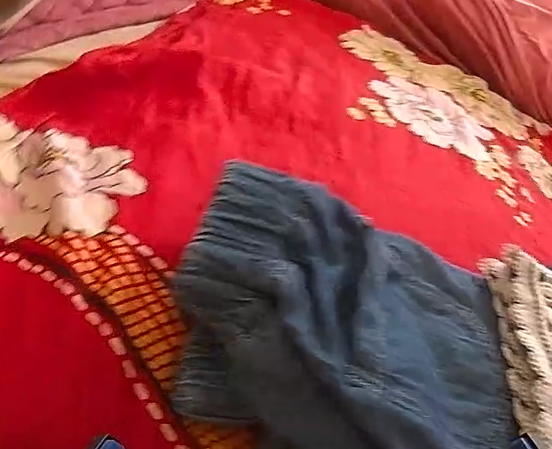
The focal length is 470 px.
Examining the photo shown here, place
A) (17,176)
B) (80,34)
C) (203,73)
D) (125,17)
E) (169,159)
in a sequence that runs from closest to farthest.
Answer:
(17,176) → (169,159) → (203,73) → (80,34) → (125,17)

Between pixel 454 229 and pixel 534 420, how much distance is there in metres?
0.174

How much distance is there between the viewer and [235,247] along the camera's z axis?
0.558 feet

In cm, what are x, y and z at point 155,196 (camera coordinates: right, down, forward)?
(-6.4, -1.6, 24.3)

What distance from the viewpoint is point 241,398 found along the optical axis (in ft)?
0.518

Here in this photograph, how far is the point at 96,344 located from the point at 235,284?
2.39 inches

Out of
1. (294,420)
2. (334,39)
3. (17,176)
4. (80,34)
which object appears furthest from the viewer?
(334,39)

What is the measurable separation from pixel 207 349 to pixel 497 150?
0.456 meters

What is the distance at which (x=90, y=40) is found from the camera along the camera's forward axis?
0.424m

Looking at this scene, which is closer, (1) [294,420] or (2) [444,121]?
(1) [294,420]

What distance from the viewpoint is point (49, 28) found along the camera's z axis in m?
0.395

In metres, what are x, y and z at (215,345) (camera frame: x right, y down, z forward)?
(-0.023, 0.044, 0.167)

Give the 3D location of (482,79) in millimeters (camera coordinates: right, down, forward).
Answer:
(325, -249, 689)

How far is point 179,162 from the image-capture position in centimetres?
27.7

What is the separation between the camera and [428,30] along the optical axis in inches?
27.56

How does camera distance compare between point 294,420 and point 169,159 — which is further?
point 169,159

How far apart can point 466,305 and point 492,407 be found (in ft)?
0.217

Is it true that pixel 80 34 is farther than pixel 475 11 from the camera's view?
No

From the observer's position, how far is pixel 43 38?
386 millimetres

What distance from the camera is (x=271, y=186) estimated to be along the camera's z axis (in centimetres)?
20.0

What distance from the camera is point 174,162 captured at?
0.275 metres

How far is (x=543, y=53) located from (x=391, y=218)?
22.71 inches

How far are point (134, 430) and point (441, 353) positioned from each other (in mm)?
151
